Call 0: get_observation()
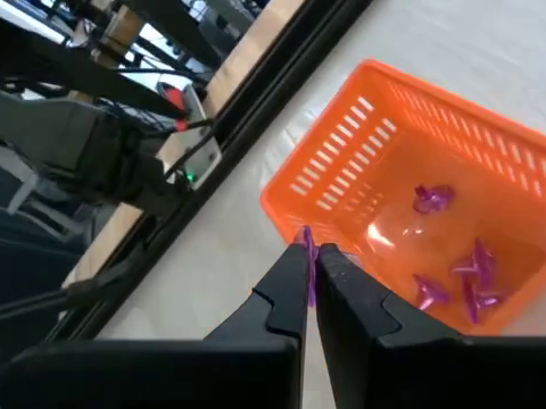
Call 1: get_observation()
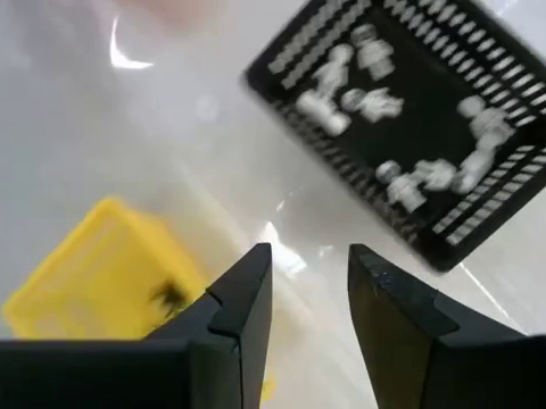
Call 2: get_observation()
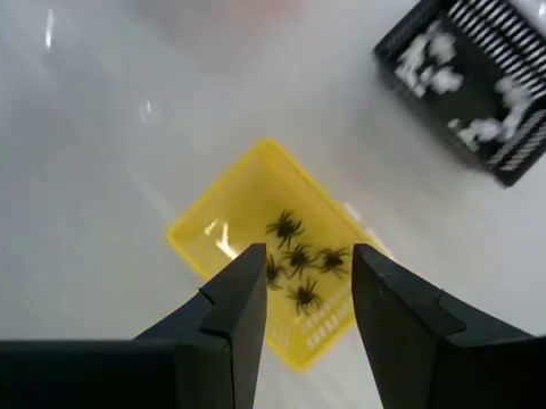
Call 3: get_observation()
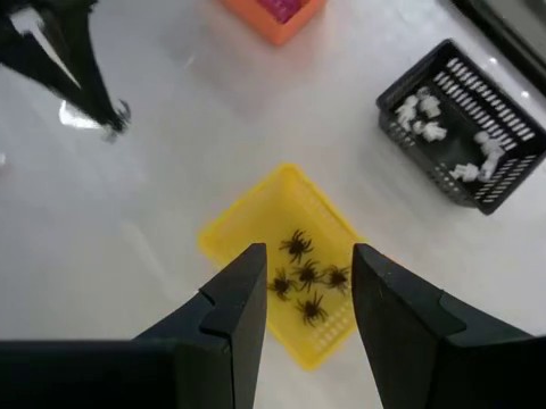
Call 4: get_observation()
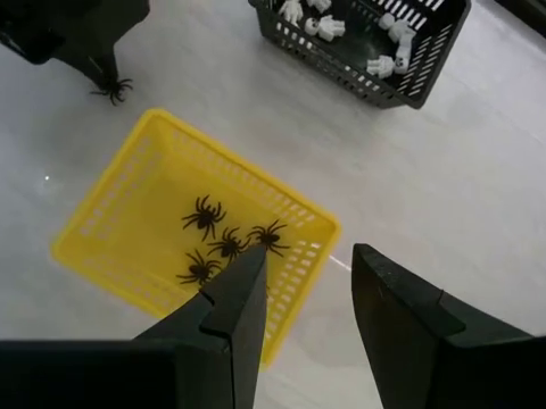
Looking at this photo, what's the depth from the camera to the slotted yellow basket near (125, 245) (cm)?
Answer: Approximately 28.0 cm
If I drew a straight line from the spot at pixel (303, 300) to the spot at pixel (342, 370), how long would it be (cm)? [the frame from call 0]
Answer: Approximately 1.9 cm
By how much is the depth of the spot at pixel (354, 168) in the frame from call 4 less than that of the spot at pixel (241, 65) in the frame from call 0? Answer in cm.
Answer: 14.4 cm
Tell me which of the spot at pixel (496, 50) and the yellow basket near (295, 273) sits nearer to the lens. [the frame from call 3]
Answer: The yellow basket near (295, 273)
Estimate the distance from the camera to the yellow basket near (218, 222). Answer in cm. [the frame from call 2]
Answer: Approximately 33.7 cm
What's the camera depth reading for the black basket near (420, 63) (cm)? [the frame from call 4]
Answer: Approximately 31.7 cm
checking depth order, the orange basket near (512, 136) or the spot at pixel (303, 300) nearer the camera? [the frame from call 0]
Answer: The spot at pixel (303, 300)
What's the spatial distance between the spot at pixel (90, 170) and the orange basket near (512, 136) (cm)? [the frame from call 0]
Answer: Approximately 31.8 cm
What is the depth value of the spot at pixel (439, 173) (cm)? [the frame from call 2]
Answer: Approximately 34.2 cm
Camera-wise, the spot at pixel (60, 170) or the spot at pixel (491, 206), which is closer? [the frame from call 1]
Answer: The spot at pixel (491, 206)
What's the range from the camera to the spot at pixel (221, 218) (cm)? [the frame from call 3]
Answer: Approximately 32.9 cm
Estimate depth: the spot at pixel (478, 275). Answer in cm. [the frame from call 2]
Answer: Approximately 34.2 cm
